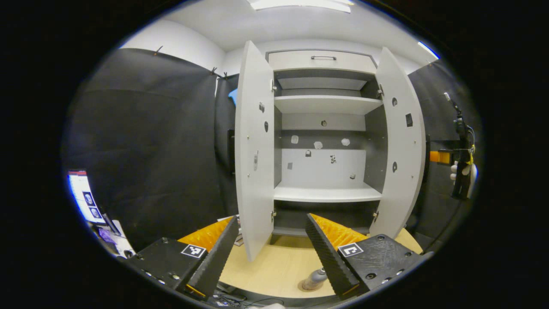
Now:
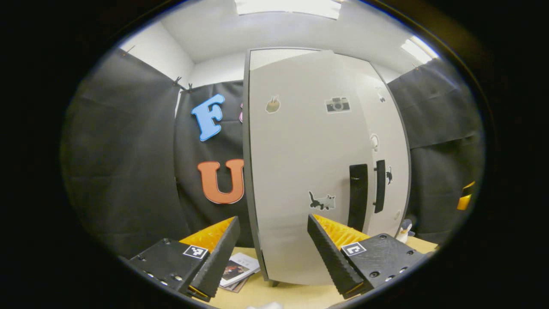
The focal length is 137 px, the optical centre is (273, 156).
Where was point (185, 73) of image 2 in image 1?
[218, 62]
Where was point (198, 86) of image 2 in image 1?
[233, 74]
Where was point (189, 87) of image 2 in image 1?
[225, 75]
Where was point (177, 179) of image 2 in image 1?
[216, 150]
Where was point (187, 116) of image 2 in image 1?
[224, 98]
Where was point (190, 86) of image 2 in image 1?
[225, 74]
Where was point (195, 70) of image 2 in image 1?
[227, 58]
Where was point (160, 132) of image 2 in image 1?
[202, 112]
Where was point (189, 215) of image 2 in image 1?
[222, 182]
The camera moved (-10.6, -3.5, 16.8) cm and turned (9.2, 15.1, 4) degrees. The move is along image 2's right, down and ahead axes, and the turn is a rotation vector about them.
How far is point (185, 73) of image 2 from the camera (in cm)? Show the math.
Match in image 1: (218, 62)
Lens distortion: too large to triangulate
Depth by eye ~ 111.0 cm
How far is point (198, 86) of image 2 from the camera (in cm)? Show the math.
Match in image 1: (233, 74)
Lens distortion: too large to triangulate
Depth by eye ~ 81.4 cm
